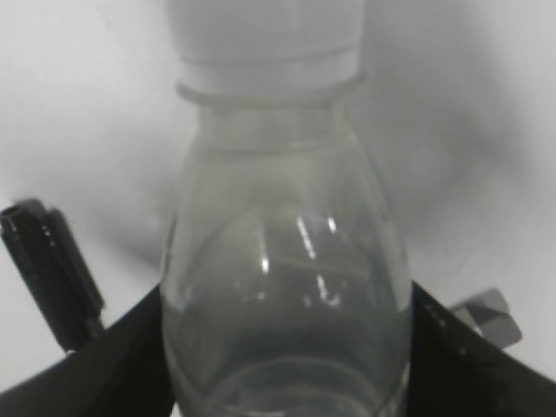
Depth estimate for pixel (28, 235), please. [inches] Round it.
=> Somewhere near 5 inches.
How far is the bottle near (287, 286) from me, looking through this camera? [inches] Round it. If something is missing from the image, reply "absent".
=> Roughly 5 inches from the viewpoint.
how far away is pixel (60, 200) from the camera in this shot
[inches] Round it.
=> About 5 inches.
